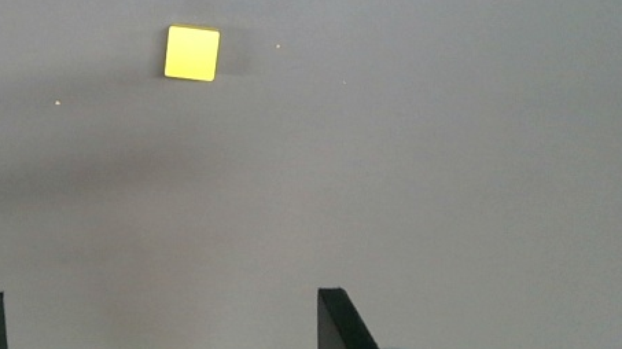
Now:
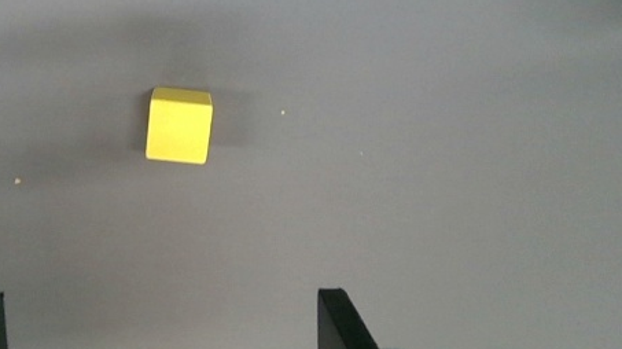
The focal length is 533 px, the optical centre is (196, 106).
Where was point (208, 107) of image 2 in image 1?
[216, 33]
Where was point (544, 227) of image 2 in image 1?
[505, 152]
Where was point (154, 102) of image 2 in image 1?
[171, 30]
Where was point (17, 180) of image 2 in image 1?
[57, 102]
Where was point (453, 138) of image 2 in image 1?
[423, 70]
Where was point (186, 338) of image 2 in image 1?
[195, 248]
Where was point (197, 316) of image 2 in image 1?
[205, 228]
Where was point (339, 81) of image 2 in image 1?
[325, 20]
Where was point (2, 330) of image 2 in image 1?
on the gripper
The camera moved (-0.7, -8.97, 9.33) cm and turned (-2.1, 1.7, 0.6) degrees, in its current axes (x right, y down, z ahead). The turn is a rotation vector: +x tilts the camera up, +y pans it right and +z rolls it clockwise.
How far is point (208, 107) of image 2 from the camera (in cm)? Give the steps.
Same point in image 1: (216, 33)
Lens distortion: small
Without the rotation = (216, 33) rotated by (2.1, -1.7, -0.6) degrees = (199, 13)
Shift in y = 13 - 107 = -94 px
Pixels from centre = 13 - 106 = -93 px
Depth = (focal length * move down - pixels from centre * move ahead) / shift = (533 * (-8.97) - (-93) * 9.33) / (-94) = (-4781.01 - (-867.69)) / (-94) = -3913.32 / (-94) = 41.6 cm
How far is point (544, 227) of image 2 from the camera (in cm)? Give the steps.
Same point in image 1: (505, 152)
Lens distortion: small
Without the rotation = (505, 152) rotated by (2.1, -1.7, -0.6) degrees = (484, 129)
Shift in y = 129 - 227 = -98 px
Pixels from centre = 129 - 106 = 23 px
Depth = (focal length * move down - pixels from centre * move ahead) / shift = (533 * (-8.97) - 23 * 9.33) / (-98) = (-4781.01 - 214.59) / (-98) = -4995.6 / (-98) = 51.0 cm
